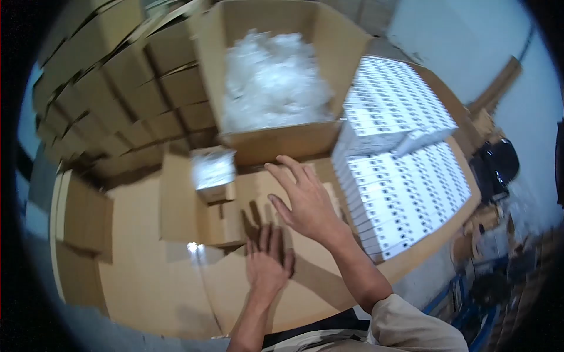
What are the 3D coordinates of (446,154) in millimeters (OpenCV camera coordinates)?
(588, -38, 508)

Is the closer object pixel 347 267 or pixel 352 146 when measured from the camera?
pixel 347 267

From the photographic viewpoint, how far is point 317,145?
0.48 m

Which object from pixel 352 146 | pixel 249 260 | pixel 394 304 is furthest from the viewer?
pixel 352 146

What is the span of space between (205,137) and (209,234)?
0.25 metres

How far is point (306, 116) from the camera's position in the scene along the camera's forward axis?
1.403 feet

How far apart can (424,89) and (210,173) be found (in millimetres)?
810

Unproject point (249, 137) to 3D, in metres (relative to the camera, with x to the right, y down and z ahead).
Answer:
(-0.099, -0.058, 0.387)

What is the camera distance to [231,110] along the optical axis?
373 mm

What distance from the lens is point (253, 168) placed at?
468mm

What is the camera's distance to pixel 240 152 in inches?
16.57

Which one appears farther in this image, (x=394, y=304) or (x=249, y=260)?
(x=249, y=260)

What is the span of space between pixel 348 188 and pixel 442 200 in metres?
0.33

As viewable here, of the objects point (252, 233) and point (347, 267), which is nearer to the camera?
point (347, 267)

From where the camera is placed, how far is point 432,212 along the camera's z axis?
1.279ft

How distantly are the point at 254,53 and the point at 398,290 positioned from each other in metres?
1.66

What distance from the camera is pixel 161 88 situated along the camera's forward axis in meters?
0.26

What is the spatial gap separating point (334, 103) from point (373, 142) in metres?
0.14

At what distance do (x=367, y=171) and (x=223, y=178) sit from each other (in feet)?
1.14

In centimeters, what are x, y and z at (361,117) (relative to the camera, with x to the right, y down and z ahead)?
(16.4, -11.3, 40.7)

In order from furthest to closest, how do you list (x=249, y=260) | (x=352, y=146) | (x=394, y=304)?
(x=352, y=146) > (x=249, y=260) > (x=394, y=304)

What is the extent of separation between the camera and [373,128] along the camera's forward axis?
0.40m

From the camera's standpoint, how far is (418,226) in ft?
1.21
